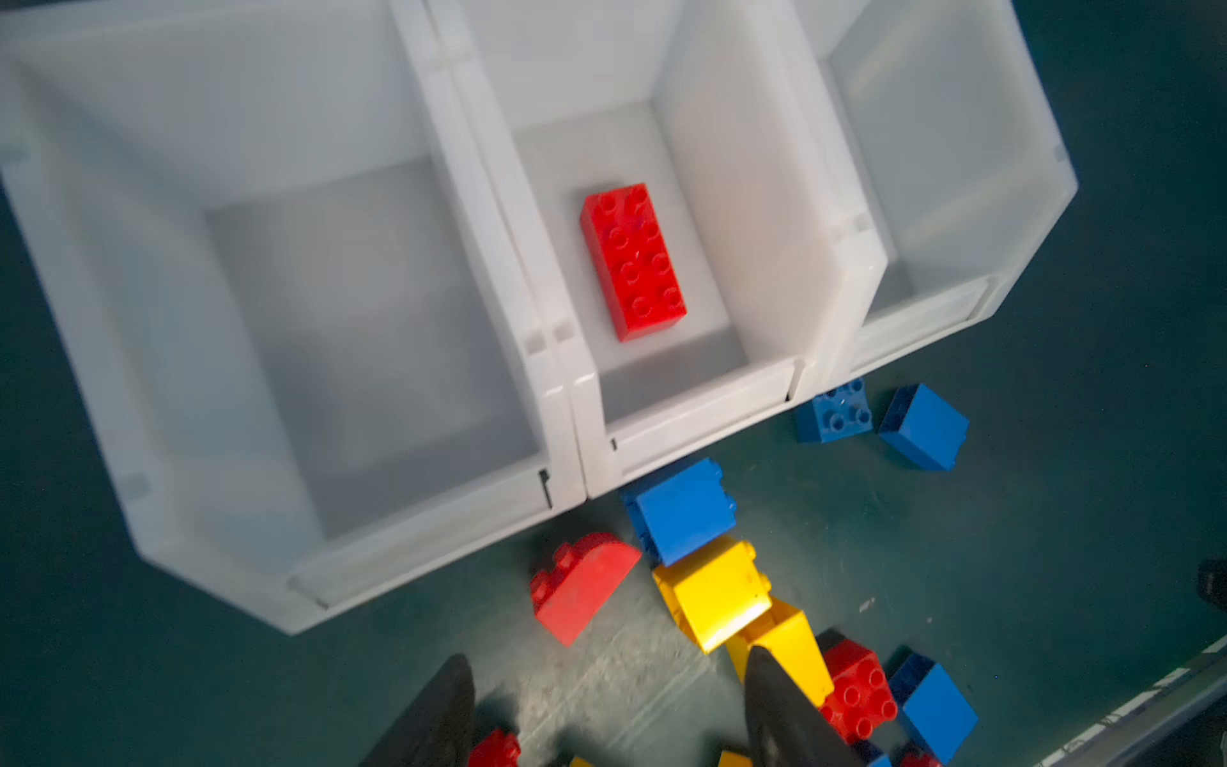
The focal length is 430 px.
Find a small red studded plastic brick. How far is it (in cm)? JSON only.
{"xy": [620, 225], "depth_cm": 20.3}
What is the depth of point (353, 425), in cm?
19.1
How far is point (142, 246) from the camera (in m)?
0.14
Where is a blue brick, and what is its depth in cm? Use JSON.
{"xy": [922, 427], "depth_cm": 23.8}
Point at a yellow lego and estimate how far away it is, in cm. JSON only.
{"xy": [713, 587], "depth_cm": 19.1}
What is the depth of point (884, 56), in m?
0.23
